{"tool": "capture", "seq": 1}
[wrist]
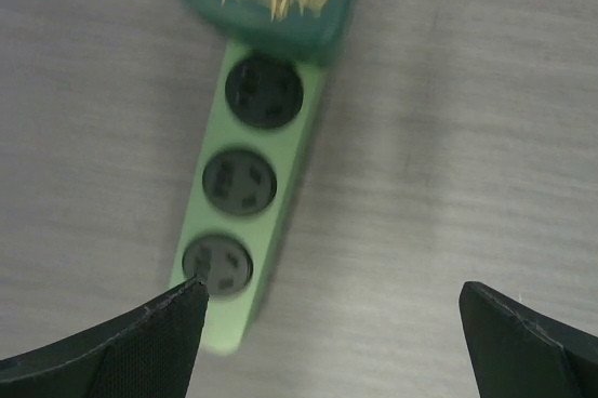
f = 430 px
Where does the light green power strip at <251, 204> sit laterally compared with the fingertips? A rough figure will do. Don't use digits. left by two inches
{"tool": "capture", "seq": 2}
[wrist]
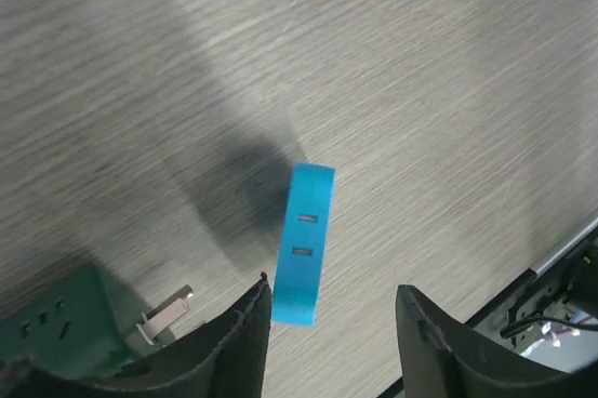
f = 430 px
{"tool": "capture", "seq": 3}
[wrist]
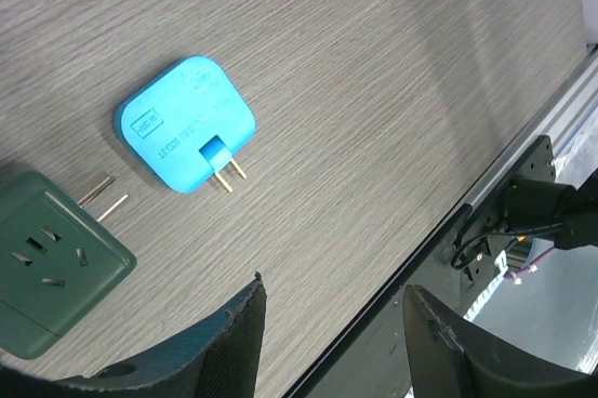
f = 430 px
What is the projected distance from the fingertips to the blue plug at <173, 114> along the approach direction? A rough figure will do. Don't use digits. four inches
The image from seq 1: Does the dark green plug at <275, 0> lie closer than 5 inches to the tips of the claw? yes
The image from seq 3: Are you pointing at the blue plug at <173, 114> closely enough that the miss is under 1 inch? no
